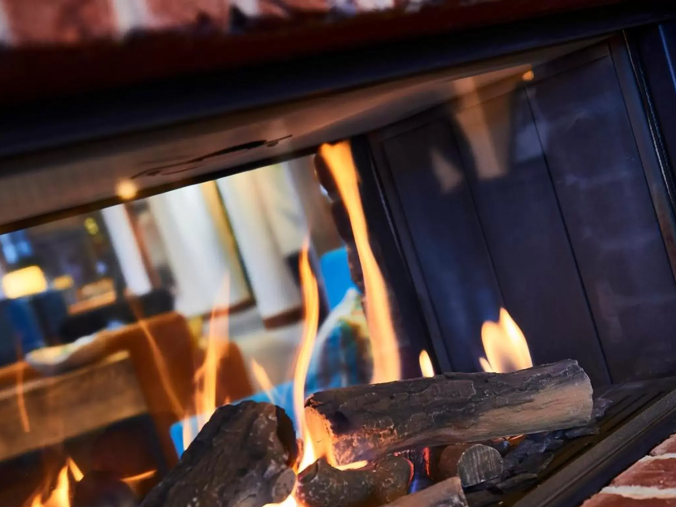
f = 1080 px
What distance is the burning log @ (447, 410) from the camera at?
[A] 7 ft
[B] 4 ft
B
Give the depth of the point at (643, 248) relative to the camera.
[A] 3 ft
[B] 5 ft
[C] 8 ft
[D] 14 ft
B
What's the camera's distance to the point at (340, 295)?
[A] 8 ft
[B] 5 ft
B
